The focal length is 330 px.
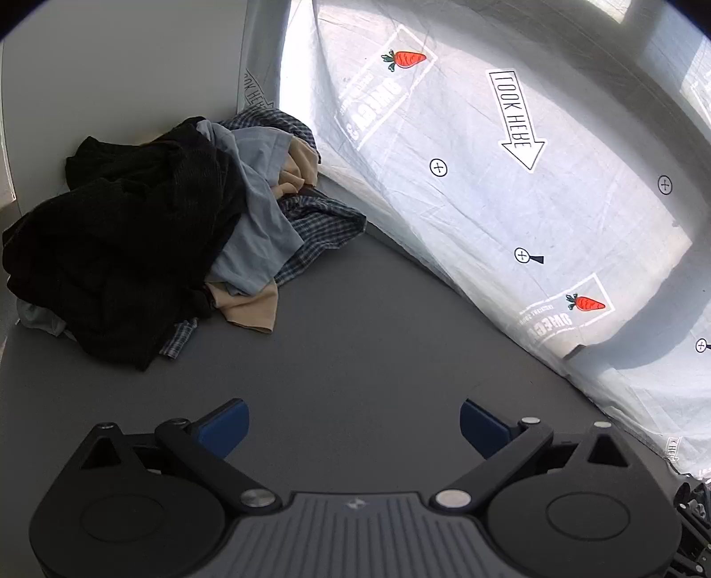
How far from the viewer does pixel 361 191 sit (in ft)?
1.854

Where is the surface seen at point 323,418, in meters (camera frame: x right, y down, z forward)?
(-0.036, 0.110, 0.374)

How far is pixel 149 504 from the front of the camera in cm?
5.2

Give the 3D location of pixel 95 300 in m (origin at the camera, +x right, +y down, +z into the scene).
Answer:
(-0.283, -0.025, 0.283)

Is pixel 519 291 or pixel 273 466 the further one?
pixel 519 291

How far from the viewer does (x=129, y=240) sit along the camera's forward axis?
0.279 meters

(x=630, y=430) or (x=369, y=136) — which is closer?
(x=369, y=136)

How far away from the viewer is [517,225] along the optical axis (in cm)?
46.4

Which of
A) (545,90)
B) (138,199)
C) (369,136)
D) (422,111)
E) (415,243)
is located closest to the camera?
(138,199)

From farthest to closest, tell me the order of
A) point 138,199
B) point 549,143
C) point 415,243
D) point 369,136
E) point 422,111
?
point 415,243, point 369,136, point 422,111, point 549,143, point 138,199

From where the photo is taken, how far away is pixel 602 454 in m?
0.073

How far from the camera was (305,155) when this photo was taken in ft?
1.638

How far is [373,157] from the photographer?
50.8cm

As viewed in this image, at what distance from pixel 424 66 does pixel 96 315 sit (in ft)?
1.755

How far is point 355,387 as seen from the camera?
41.6 centimetres

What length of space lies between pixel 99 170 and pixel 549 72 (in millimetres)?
592

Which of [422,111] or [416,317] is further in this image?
[416,317]

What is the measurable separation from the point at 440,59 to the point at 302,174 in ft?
0.951

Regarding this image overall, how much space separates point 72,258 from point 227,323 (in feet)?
0.707

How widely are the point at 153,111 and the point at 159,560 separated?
51.8 centimetres

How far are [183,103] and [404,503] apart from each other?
55.4cm

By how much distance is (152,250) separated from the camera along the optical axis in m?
0.300

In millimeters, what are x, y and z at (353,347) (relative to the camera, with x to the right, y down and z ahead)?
(-2, 33, 452)
